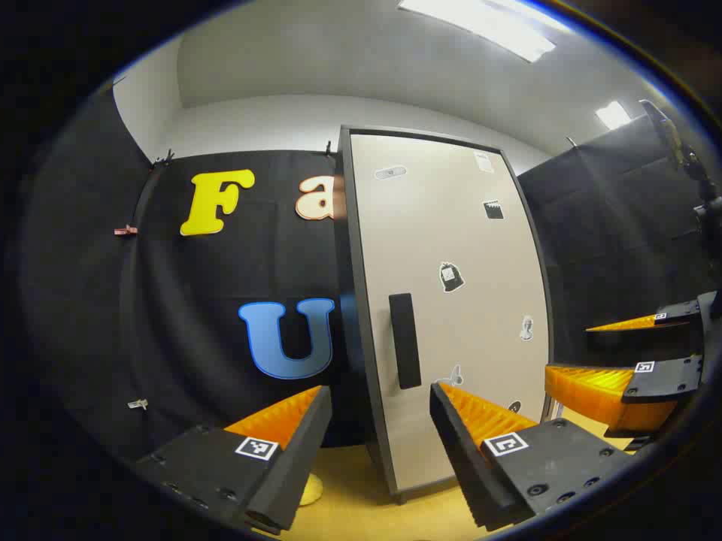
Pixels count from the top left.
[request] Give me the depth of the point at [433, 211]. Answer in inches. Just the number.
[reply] 15.2
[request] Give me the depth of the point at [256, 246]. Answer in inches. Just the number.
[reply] 31.8
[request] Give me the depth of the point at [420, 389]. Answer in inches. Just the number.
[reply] 12.4
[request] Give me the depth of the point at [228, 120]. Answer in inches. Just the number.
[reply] 38.6
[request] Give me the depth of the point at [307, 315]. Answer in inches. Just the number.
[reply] 30.9
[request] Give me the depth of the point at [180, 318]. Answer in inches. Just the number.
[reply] 25.9
